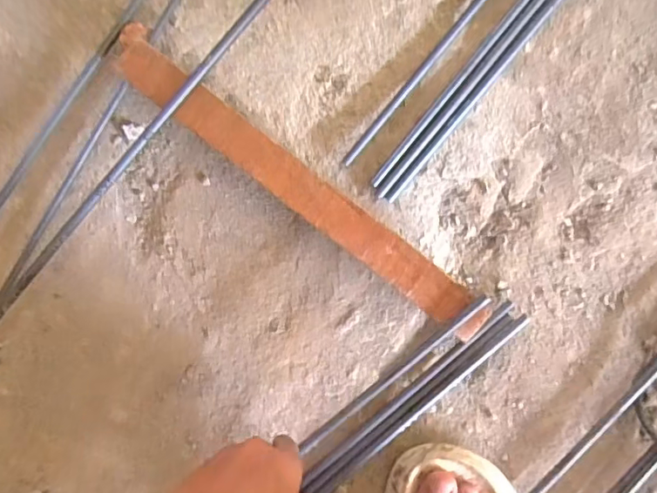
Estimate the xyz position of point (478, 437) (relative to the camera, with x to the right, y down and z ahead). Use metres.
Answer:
(0.138, 0.176, 0.497)

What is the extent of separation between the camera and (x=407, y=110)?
47.6 cm

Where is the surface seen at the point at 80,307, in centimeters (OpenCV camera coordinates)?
(-23.6, 5.8, 51.3)

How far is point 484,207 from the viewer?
0.483 meters

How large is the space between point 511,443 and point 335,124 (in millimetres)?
334

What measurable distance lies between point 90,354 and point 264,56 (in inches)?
12.75

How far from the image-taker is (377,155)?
48.0cm

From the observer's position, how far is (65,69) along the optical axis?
1.650 ft

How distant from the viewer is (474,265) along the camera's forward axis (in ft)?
1.607

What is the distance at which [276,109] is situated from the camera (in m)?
0.491

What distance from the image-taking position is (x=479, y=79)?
1.531 ft

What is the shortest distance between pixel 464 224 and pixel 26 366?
0.436 metres

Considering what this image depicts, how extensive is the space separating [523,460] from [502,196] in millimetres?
241

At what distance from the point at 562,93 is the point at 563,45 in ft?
0.132

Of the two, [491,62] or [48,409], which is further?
[48,409]

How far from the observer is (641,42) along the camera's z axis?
456 mm

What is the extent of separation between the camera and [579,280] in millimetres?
485

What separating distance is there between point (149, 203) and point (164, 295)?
88 millimetres

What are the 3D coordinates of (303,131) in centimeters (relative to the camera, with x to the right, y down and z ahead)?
(-2.3, -10.5, 48.9)
